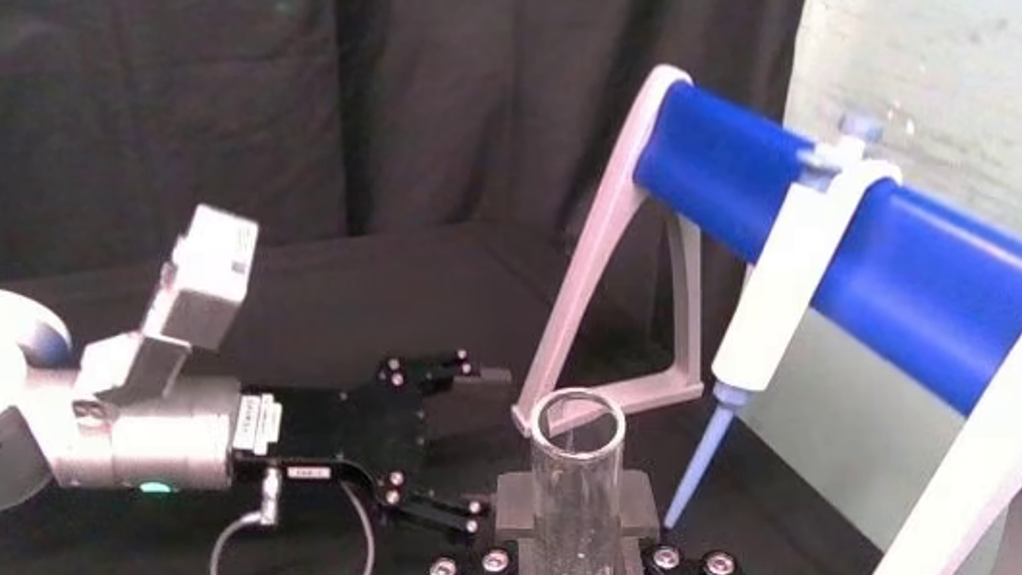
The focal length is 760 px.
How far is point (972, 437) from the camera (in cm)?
29.0
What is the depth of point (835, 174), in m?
0.34
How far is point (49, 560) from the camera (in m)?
0.44
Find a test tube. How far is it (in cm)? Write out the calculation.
Position in the image: (575, 462)
Endpoints: (535, 519), (618, 519)
Span in pixels = 618 - 535 = 83 px
Actual span ≈ 1.5 cm
Distance from the camera = focal length × actual span / span in pixels = 760 × 1.5 / 83 = 13.7 cm
